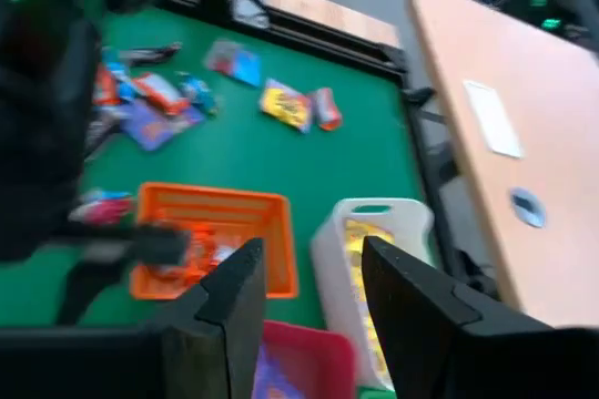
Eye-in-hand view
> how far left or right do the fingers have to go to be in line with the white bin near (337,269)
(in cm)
5.2 right
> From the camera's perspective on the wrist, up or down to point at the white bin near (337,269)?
down
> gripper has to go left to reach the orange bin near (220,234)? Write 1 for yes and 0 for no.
1
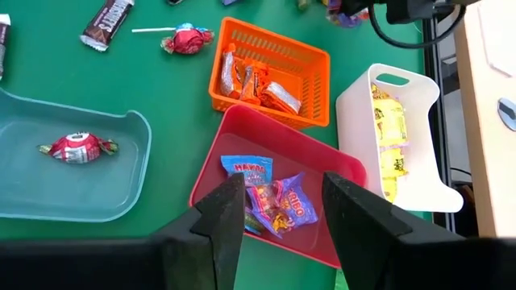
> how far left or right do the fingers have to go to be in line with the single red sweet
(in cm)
18.5 left
